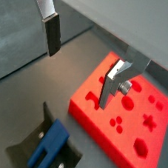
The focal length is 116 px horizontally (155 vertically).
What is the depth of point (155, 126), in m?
0.31
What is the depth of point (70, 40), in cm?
49.7
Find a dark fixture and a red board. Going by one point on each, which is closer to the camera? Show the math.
Dark fixture: pixel (22, 151), depth: about 26.5 cm
Red board: pixel (126, 118), depth: about 30.4 cm
Comparison: 26.5 < 30.4
Closer: dark fixture
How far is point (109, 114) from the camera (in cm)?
30.2
